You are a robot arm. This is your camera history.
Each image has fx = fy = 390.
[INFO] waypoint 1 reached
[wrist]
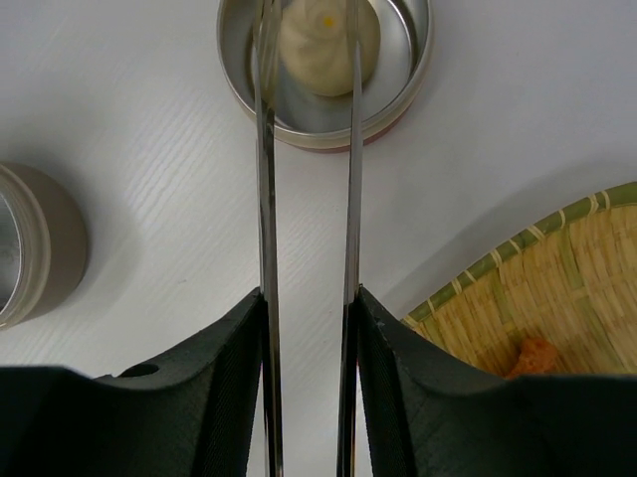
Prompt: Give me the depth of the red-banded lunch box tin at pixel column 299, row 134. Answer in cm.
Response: 20.2 centimeters

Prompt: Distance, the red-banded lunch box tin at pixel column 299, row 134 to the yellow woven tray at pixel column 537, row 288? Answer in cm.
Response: 16.6 centimeters

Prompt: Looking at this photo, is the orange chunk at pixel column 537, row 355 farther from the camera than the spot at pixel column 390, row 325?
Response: yes

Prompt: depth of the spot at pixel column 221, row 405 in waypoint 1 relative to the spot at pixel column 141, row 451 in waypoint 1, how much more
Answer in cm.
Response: 2.6 centimeters

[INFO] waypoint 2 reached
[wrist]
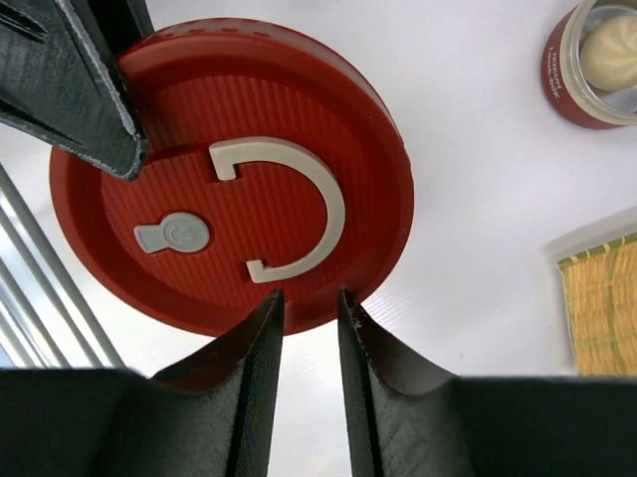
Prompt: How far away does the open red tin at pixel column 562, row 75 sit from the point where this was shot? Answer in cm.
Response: 31.8 centimeters

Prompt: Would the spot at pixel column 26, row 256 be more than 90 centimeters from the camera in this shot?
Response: no

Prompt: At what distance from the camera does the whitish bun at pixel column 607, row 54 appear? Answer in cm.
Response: 31.6 centimeters

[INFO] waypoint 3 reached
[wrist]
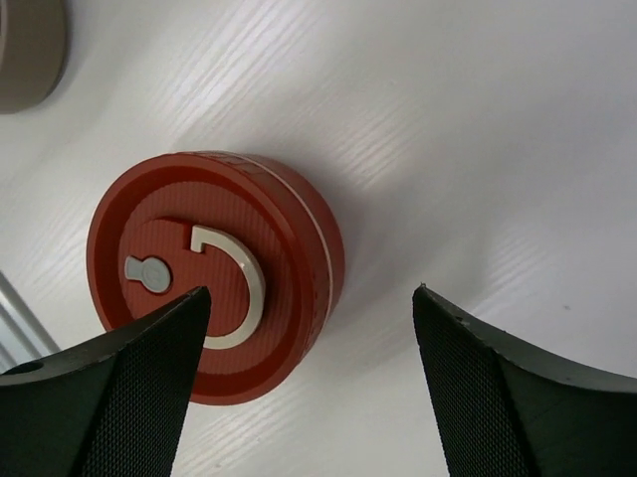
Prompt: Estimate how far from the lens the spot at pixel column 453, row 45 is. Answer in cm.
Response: 17.1 centimeters

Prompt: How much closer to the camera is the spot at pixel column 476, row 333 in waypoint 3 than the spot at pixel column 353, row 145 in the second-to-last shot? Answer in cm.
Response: 2.2 centimeters

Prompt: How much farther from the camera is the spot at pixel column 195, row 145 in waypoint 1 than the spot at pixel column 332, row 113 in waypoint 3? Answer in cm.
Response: 7.1 centimeters

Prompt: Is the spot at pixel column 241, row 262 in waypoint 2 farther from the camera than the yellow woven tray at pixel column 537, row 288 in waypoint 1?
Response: no

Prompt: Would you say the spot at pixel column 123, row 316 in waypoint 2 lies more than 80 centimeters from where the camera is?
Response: no

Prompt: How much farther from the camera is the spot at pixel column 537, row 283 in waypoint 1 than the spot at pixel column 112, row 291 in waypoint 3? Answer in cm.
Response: 4.3 centimeters

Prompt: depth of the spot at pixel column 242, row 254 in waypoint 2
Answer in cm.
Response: 13.8 centimeters

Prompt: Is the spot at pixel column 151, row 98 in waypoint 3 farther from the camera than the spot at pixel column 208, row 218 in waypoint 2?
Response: yes

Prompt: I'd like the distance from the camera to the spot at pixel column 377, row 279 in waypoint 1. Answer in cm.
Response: 25.5 centimeters

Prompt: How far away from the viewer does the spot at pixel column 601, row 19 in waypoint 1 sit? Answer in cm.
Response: 22.5 centimeters

